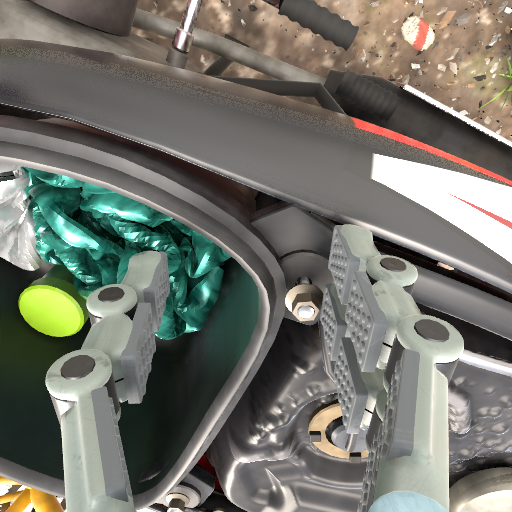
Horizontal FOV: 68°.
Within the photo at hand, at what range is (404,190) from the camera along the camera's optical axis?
0.551 feet

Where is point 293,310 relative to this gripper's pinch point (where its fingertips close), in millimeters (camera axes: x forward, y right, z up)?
(13, 18, -12)

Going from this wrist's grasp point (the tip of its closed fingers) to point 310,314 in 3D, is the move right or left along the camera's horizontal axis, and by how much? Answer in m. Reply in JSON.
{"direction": "right", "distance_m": 0.026}

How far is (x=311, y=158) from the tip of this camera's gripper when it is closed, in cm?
6.2

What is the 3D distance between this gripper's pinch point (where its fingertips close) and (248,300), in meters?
0.081

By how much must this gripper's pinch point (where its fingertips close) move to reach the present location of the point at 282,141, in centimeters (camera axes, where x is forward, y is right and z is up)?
(2.1, 1.4, 6.0)

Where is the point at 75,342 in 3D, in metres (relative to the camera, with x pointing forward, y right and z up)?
(0.341, -0.161, -0.077)

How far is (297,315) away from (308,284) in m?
0.014

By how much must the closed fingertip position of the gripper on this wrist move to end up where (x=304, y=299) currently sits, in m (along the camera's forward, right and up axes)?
(0.012, 0.023, -0.008)

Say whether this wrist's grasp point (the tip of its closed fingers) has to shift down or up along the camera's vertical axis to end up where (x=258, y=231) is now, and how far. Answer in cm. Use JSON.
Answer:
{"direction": "up", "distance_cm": 2.1}

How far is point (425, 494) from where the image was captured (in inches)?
2.46

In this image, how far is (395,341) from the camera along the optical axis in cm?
9.3

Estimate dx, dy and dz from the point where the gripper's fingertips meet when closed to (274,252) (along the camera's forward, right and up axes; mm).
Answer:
(25, 11, 12)

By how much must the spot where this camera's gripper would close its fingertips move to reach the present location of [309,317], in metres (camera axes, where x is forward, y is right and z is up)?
(0.014, 0.025, -0.015)

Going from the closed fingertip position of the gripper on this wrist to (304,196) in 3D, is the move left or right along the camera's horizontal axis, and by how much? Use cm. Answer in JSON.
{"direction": "right", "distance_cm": 2.4}

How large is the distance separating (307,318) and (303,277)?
0.076 ft

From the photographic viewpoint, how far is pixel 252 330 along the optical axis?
19.0 centimetres

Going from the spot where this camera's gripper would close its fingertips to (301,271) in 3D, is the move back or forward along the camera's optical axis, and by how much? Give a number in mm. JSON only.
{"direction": "forward", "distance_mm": 28}

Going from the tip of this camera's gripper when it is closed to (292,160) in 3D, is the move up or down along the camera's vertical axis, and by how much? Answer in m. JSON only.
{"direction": "up", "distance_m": 0.051}

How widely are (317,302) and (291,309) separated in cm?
1.3
